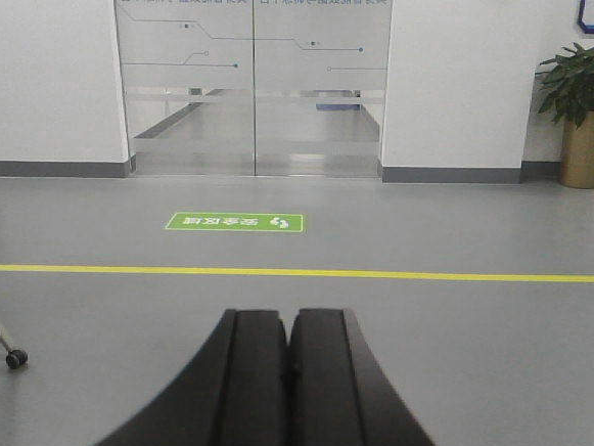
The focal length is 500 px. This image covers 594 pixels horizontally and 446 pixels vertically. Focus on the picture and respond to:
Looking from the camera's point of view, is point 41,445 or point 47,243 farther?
point 47,243

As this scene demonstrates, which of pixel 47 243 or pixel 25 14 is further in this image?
pixel 25 14

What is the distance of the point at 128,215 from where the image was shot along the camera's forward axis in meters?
2.86

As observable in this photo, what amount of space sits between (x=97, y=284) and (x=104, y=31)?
6.416 ft

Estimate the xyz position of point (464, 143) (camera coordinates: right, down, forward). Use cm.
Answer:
(114.3, -54.4, 347.2)

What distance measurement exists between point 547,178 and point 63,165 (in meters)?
3.46

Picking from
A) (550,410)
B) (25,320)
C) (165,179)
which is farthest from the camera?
(165,179)

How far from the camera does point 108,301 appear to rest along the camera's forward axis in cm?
197.1

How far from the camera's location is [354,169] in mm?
3576

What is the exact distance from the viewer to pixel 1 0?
10.446 feet

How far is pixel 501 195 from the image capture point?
3286mm

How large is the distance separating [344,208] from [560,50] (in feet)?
6.33

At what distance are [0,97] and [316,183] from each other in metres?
2.26

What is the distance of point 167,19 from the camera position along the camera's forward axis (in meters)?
3.27

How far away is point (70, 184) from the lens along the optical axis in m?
3.42

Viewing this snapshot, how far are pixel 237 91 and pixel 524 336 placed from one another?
2.38 m

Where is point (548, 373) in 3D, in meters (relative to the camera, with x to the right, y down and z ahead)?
(0.773, 0.463, 1.613)

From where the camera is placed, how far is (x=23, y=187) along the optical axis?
3.33m

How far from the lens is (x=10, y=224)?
8.892 ft

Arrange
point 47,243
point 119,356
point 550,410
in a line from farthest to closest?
1. point 47,243
2. point 119,356
3. point 550,410

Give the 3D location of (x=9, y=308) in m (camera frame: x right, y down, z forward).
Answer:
(-1.088, 0.323, 1.901)

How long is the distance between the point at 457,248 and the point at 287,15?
1850 mm

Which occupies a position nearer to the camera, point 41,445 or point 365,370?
point 365,370
